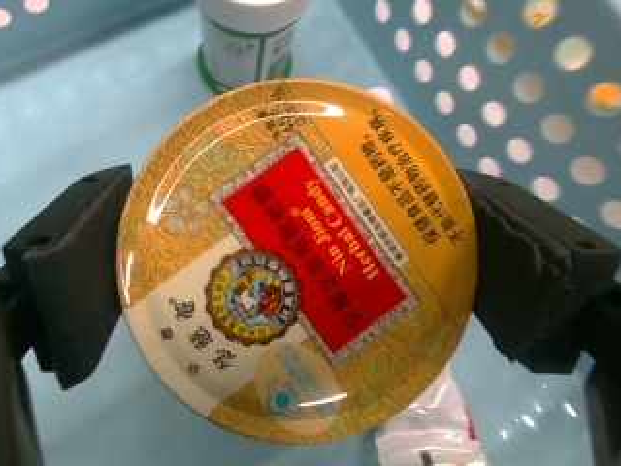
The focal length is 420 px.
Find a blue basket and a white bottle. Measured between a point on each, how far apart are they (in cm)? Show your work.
Blue basket: at (550, 88), depth ≈ 12.1 cm
White bottle: at (251, 41), depth ≈ 14.0 cm
Offset in the image plane ≈ 8.9 cm
Depth offset = 14.0 − 12.1 = 1.9 cm
Straight-line distance = √(offset in the image plane² + depth offset²) = √(8.9² + 1.9²) = 9.1 cm
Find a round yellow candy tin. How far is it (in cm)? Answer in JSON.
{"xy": [295, 257], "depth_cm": 7.3}
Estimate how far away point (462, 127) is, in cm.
15.6
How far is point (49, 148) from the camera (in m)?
0.17
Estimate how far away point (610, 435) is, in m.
0.06
